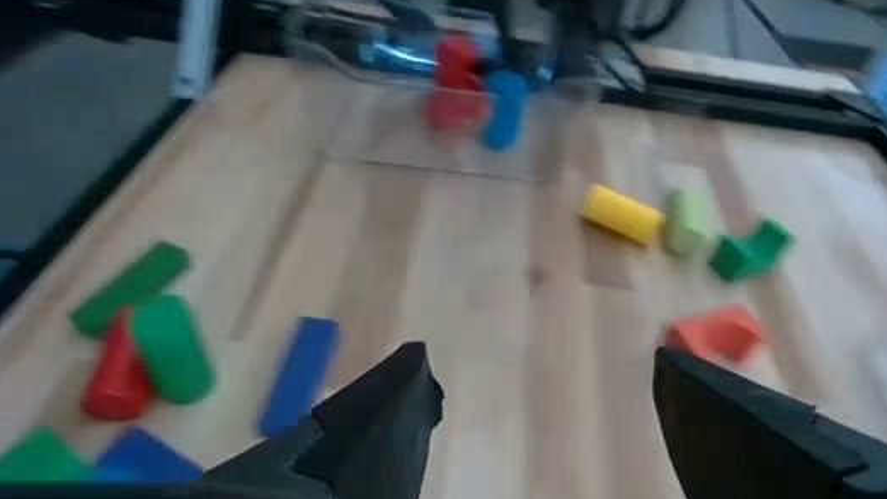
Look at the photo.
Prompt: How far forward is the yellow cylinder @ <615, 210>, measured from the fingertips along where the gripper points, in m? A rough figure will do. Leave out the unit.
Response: 0.34

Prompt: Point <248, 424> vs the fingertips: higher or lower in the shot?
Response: lower

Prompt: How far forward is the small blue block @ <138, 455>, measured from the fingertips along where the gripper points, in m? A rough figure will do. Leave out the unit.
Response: 0.12

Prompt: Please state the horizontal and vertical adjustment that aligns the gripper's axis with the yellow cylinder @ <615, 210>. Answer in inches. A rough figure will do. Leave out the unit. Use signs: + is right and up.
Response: (3, -2)

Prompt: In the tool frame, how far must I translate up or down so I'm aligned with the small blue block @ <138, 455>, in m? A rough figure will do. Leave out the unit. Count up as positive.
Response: -0.12

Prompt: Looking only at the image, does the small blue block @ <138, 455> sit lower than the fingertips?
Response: yes

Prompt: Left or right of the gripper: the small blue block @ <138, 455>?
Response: left

